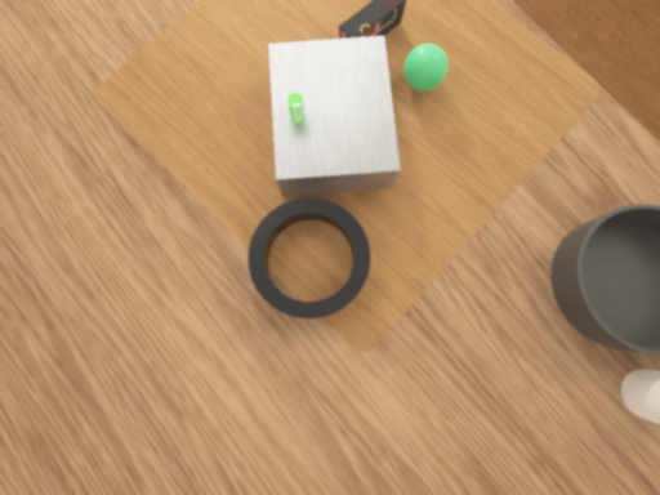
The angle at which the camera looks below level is 79°.
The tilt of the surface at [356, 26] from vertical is 89°.
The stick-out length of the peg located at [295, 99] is 25 mm.
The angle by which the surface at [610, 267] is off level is 0°.
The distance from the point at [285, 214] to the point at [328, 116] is 91 mm.
